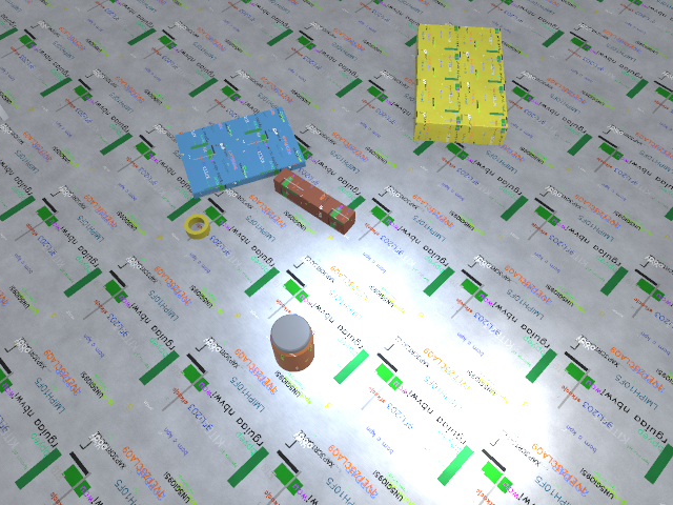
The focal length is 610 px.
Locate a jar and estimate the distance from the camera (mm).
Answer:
(292, 343), 995 mm

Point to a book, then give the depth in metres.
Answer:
[239, 152], 1.304 metres

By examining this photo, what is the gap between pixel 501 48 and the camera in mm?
1398

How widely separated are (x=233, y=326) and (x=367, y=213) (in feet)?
1.161

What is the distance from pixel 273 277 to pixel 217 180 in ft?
0.829

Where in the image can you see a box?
[314, 201]

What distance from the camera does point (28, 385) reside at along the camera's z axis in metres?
1.071

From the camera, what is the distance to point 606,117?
1368 mm

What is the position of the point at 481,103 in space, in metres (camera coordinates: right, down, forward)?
(0.315, -0.324, 1.314)

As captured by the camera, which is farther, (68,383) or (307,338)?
(68,383)

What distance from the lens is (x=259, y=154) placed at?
4.268 feet

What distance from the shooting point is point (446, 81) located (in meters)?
1.348

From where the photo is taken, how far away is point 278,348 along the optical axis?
1000 millimetres

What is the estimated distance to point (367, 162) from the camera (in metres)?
1.309

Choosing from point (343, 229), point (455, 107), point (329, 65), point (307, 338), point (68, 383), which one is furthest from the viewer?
point (329, 65)

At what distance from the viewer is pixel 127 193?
1275 mm

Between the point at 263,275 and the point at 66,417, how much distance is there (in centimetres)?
41.5

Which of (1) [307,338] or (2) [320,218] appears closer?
(1) [307,338]

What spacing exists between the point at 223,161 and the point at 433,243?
0.474m

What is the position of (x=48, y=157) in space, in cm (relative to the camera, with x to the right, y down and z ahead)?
(-61.7, -20.4, 132.4)
